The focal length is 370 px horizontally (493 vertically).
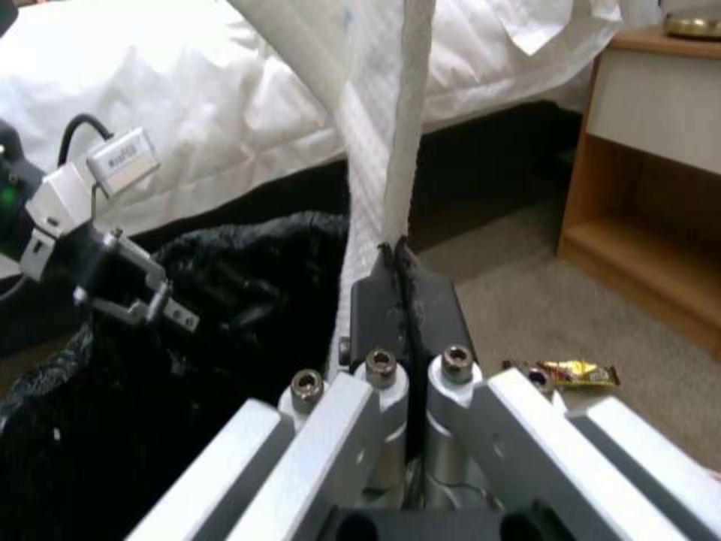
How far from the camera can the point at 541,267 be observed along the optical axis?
1.02 metres

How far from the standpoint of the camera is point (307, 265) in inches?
11.86

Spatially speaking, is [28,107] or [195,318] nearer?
[195,318]

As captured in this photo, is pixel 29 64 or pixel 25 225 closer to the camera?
pixel 25 225

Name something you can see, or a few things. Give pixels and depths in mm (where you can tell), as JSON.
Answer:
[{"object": "gold snack packet", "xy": [574, 370], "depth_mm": 728}, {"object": "slipper", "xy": [409, 135]}]

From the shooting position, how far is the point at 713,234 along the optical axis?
0.94 metres

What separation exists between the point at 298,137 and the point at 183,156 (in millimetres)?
184

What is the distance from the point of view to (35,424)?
0.23m

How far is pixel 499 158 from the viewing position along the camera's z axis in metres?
0.93

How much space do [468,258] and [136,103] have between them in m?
0.86

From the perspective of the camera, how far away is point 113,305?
0.834 feet

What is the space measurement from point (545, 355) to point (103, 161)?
0.82 m

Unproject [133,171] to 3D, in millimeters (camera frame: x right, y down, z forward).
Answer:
(-170, -55, 268)

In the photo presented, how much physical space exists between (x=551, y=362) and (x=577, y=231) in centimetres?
39.0

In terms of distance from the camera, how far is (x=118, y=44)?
49.1 centimetres

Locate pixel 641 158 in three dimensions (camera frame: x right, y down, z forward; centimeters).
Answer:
(80.4, -24.1, 104.0)

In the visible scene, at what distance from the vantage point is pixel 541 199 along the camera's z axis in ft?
4.25

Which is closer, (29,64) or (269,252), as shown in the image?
(269,252)
